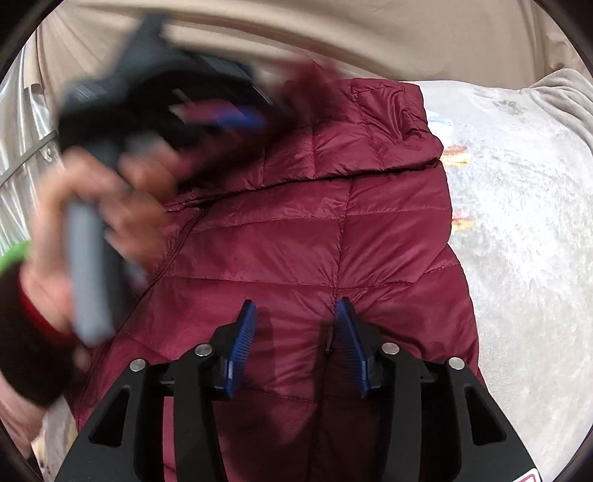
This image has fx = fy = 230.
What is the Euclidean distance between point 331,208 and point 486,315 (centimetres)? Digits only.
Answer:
13.6
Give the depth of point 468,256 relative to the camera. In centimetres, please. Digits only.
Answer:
13.0
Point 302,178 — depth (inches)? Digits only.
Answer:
8.4
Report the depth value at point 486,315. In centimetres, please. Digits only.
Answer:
10.1
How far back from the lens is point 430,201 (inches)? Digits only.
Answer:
5.8
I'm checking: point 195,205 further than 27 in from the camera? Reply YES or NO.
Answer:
NO
